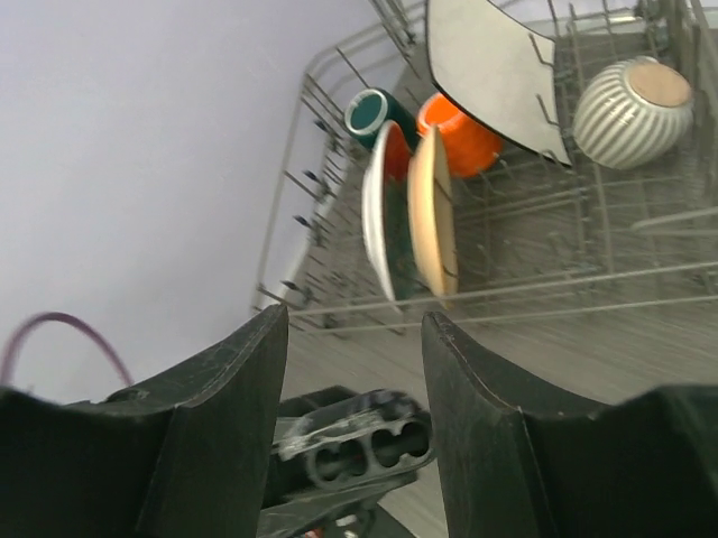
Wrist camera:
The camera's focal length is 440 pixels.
Question: Give me the range from the camera to the spot at (103, 129). Give it in centimetres.
Answer: 55.8

Question: Give me the range from the camera to the spot at (77, 346). Give it in centimetres.
Answer: 61.9

Question: Give me the range from the camera to the spot at (169, 389). Give it in centimetres.
Answer: 7.9

Question: Give me the range from the camera to the spot at (49, 68). Give it in centimetres.
Answer: 50.2

